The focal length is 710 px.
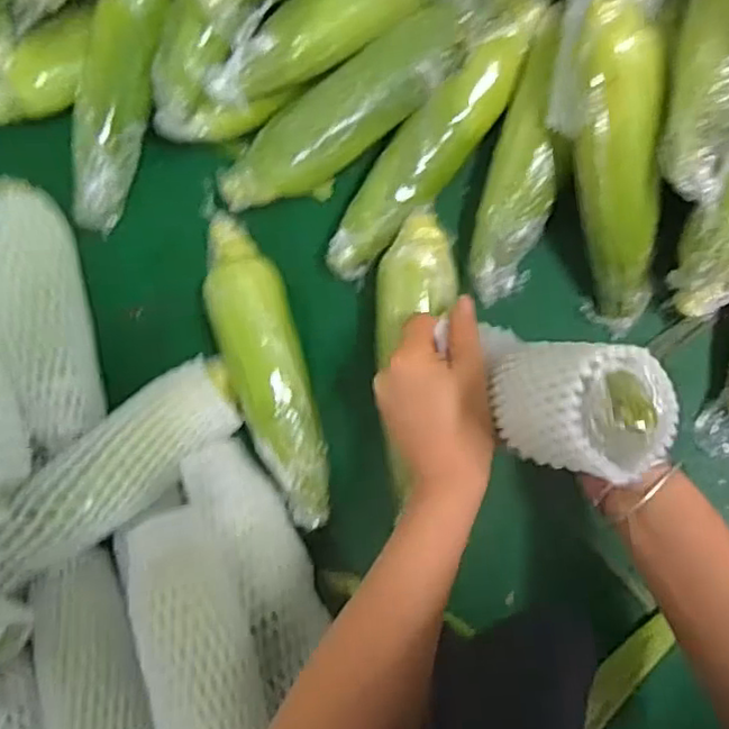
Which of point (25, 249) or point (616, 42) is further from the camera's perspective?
point (25, 249)

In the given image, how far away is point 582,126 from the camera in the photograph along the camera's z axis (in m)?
0.451

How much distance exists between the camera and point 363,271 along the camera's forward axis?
541mm

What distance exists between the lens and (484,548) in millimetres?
530

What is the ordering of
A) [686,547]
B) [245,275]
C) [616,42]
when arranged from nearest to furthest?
[686,547] → [616,42] → [245,275]

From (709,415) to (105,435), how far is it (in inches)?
17.21

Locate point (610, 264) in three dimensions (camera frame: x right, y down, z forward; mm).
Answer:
(176, -71, 486)

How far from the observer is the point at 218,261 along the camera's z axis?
1.768ft

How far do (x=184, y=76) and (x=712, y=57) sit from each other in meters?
0.350

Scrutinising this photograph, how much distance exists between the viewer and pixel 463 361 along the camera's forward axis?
0.438 meters

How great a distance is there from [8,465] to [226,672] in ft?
0.692

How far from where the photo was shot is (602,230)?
477 mm

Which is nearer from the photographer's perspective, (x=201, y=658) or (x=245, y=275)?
(x=201, y=658)

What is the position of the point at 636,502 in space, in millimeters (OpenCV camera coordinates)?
(156, 78, 391)

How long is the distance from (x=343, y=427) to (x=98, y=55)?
0.339 meters

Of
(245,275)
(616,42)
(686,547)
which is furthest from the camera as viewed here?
(245,275)

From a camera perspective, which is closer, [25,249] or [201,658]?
[201,658]

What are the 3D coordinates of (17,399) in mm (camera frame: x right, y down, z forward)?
(-249, 24, 534)

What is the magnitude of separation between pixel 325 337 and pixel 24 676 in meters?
0.320

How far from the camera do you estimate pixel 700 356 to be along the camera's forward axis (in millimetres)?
506

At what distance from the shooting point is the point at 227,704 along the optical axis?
448mm

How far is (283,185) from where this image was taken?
21.59 inches

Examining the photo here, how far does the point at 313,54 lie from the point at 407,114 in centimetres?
7.9
